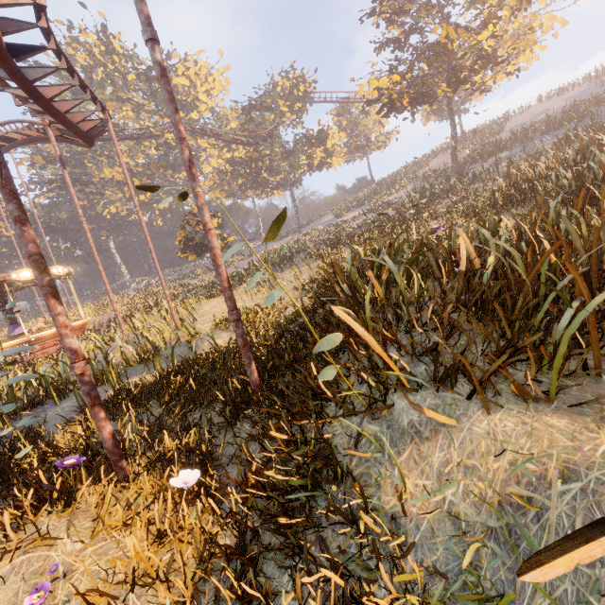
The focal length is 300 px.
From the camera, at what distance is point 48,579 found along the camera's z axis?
2.75 metres

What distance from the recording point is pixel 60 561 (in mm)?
2852

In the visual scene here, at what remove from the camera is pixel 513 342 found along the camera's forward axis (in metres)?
2.85

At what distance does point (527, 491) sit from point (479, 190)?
19735 millimetres

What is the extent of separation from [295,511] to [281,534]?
29cm

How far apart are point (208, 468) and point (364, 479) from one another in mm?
2373

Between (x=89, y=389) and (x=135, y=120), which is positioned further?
(x=135, y=120)

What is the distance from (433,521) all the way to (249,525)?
1814 millimetres

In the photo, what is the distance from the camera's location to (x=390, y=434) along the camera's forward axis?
2.51m

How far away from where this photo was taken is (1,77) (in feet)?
27.7

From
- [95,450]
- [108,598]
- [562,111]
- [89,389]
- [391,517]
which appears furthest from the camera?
[562,111]

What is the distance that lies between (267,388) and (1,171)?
4.28 metres

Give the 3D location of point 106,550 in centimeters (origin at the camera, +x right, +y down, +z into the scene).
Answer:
(-192, 243, 296)

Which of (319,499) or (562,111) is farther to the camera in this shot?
(562,111)

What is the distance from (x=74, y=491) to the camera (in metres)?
3.41

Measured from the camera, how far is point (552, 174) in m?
10.4

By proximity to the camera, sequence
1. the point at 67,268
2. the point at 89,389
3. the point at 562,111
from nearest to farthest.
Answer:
the point at 89,389, the point at 67,268, the point at 562,111

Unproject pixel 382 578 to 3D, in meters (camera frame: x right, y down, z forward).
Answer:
(0.52, 1.80, 1.97)

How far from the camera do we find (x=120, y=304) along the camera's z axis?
29.6 meters

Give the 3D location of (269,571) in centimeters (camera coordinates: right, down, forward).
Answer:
(-27, 222, 250)

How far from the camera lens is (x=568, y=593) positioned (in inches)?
61.0

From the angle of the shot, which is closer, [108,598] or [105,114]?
[108,598]

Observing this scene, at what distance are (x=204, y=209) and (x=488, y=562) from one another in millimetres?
4744
